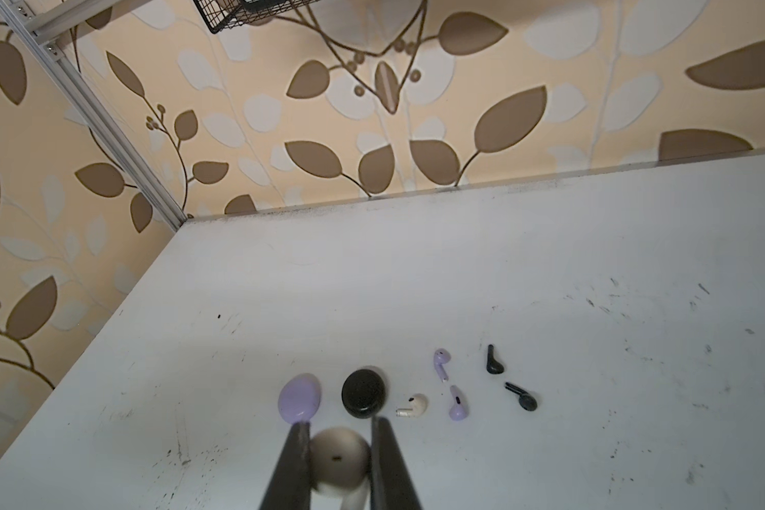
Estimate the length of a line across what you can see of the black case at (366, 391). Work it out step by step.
Physical size ~ 4.9 cm
Edge pixels: (343, 402), (384, 384)
Size in pixels = sqrt((384 - 343)**2 + (402 - 384)**2) = 45 px
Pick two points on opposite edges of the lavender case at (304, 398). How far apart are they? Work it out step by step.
Physical size ~ 5.0 cm
Edge pixels: (278, 398), (320, 398)
Size in pixels = 320 - 278 = 42 px
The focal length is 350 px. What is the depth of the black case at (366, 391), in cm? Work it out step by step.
Distance from the camera = focal length * physical size / size in pixels = 350 * 4.9 / 45 = 38.1 cm
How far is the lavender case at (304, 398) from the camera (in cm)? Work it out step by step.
Distance from the camera = focal length * physical size / size in pixels = 350 * 5.0 / 42 = 41.7 cm
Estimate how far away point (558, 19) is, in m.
0.423
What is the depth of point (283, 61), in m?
0.547
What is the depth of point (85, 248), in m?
0.704
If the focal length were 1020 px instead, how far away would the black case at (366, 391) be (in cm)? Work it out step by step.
Distance from the camera = focal length * physical size / size in pixels = 1020 * 4.9 / 45 = 111.1 cm
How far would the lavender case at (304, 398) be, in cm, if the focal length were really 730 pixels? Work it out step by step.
Distance from the camera = focal length * physical size / size in pixels = 730 * 5.0 / 42 = 86.9 cm
